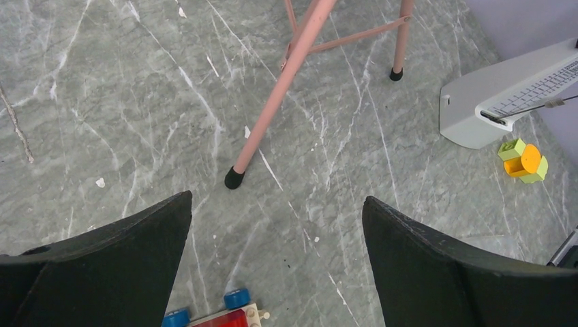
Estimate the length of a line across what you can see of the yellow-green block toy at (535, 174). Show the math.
Real size ~ 4.9 cm
Edges: (526, 183), (547, 163)
Size in the image = sqrt((547 - 526)**2 + (183 - 163)**2) = 29 px
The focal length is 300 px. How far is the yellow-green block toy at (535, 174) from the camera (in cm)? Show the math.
Distance = focal length * real size / size in the image = 300 * 4.9 / 29 = 50.7 cm
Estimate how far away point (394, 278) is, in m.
0.103
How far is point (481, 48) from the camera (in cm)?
61.5
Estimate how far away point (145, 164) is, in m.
0.334
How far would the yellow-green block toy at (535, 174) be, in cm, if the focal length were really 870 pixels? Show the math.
Distance = focal length * real size / size in the image = 870 * 4.9 / 29 = 147.0 cm
